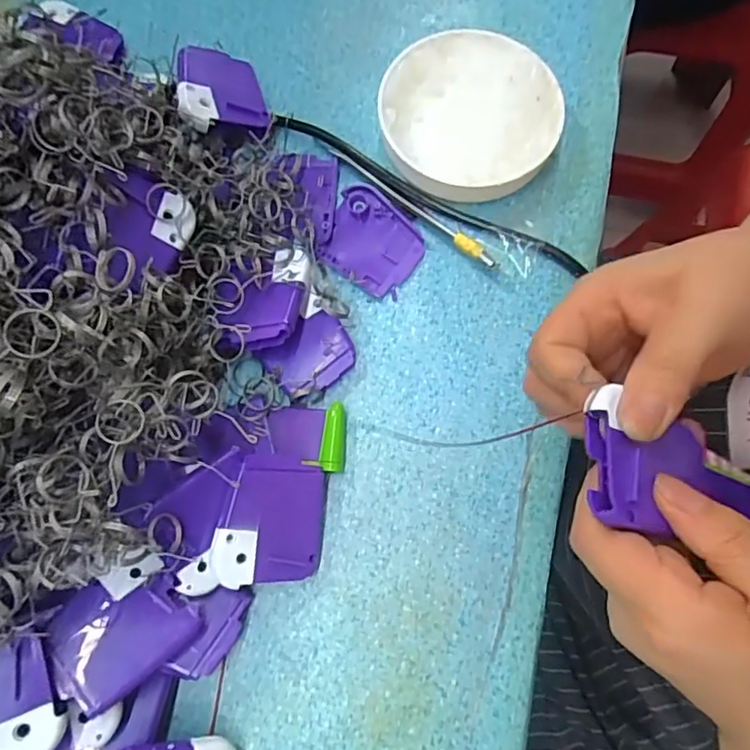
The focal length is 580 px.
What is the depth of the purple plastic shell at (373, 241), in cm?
34.0
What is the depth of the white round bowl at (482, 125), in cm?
34.9
